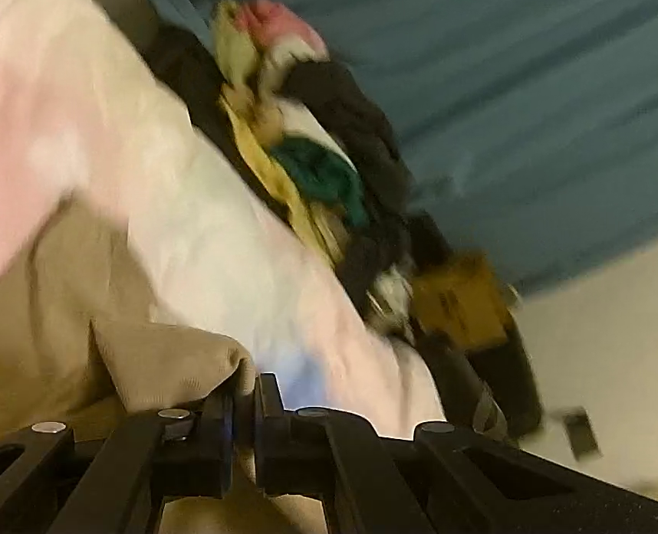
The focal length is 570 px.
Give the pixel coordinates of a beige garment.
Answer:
[154, 352]

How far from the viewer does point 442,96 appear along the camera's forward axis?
1.701 m

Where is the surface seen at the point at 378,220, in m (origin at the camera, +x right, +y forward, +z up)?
(0.127, 1.465, 0.118)

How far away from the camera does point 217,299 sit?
1.803ft

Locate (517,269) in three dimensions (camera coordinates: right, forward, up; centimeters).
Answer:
(74.3, 218.8, -1.2)

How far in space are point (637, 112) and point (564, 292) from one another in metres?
0.788

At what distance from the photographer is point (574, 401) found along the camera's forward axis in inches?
73.47

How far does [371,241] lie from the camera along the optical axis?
143.9cm

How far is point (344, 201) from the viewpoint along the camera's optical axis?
4.562ft

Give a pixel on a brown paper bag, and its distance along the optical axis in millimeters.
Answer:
(461, 306), 1887 millimeters

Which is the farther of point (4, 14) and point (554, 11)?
point (554, 11)

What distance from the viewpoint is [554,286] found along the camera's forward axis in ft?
7.364

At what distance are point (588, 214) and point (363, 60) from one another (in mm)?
1047

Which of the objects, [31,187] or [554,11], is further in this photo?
[554,11]

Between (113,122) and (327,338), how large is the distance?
37.2 centimetres

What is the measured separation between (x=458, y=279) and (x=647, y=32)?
1048 mm

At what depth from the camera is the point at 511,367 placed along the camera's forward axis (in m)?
1.895

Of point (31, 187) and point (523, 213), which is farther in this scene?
point (523, 213)

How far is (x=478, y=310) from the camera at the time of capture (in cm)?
187.6
